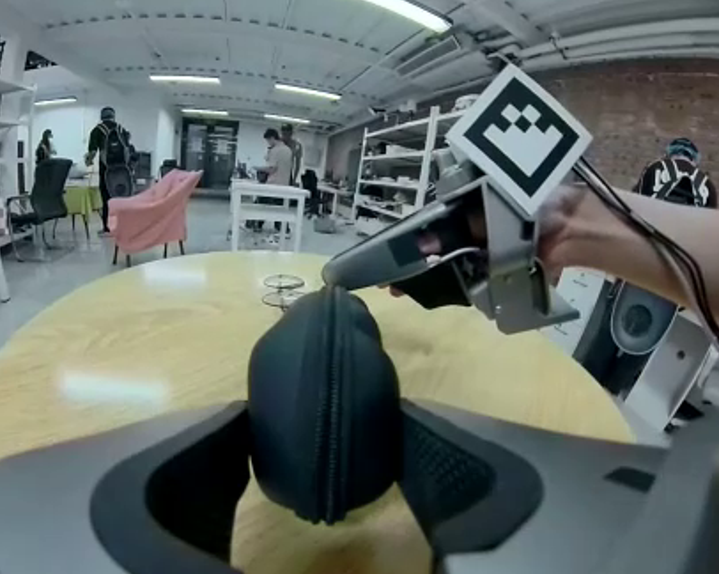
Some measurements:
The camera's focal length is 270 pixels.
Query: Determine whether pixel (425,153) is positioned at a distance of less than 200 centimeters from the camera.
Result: No
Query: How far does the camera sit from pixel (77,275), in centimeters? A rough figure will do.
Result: 149 centimeters
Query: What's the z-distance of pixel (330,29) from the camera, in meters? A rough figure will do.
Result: 2.53 meters
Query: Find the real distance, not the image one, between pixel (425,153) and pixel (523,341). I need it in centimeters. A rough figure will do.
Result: 326 centimeters
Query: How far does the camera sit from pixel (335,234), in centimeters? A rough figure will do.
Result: 482 centimeters
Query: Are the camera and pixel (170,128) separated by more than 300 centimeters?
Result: Yes
